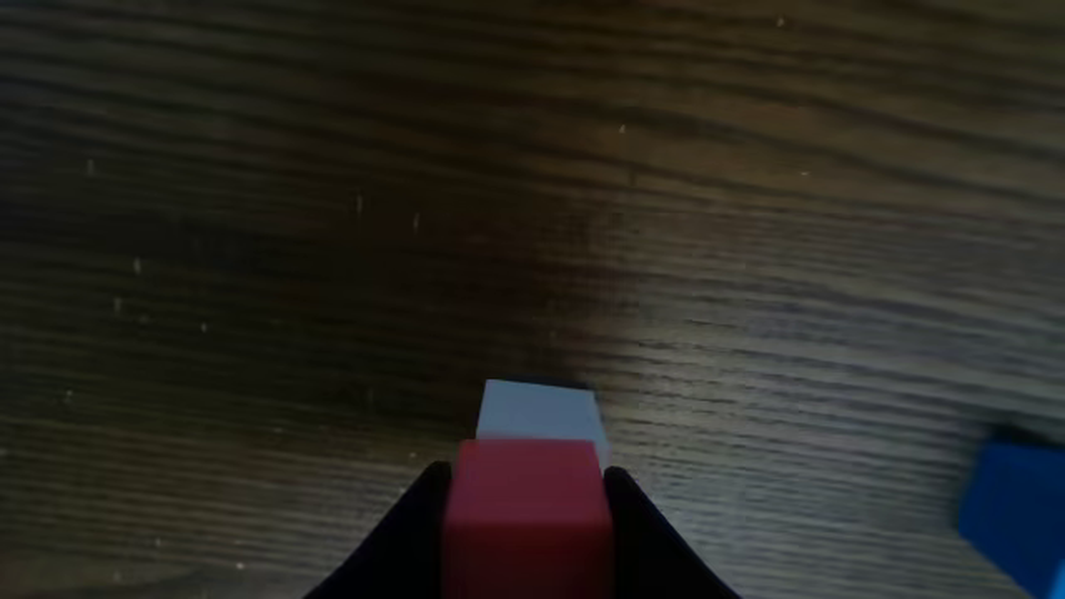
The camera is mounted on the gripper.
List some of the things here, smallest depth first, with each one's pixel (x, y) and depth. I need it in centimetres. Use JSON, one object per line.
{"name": "white cube", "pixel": [510, 410], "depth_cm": 11.9}
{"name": "blue cube", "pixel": [1012, 511], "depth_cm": 12.2}

